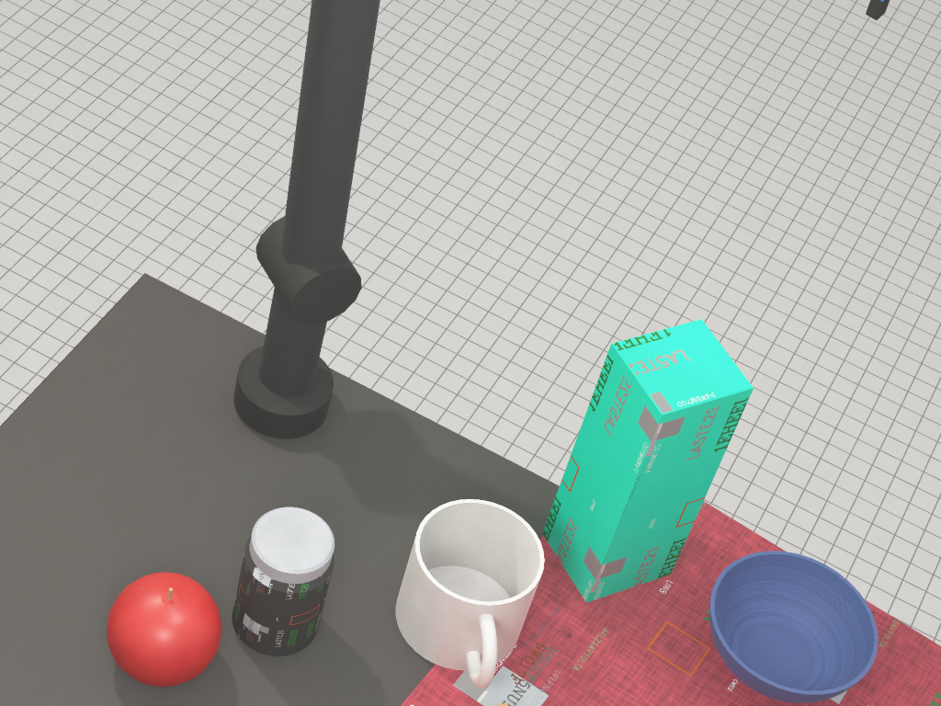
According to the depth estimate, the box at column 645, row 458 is 141 cm from the camera.
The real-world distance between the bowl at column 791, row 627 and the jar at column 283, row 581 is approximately 40 cm.
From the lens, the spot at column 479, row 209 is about 285 cm away.
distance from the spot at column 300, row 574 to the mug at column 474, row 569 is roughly 19 cm
